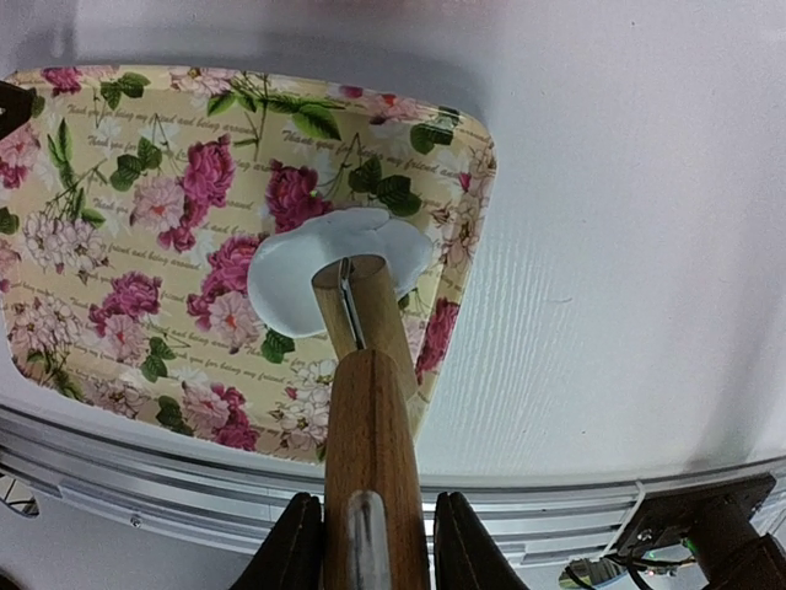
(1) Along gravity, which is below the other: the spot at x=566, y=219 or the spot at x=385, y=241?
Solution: spot at x=566, y=219
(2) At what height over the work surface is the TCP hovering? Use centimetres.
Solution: 14.1
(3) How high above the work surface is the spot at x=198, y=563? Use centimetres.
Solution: 1.5
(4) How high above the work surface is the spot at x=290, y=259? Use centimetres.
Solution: 3.0
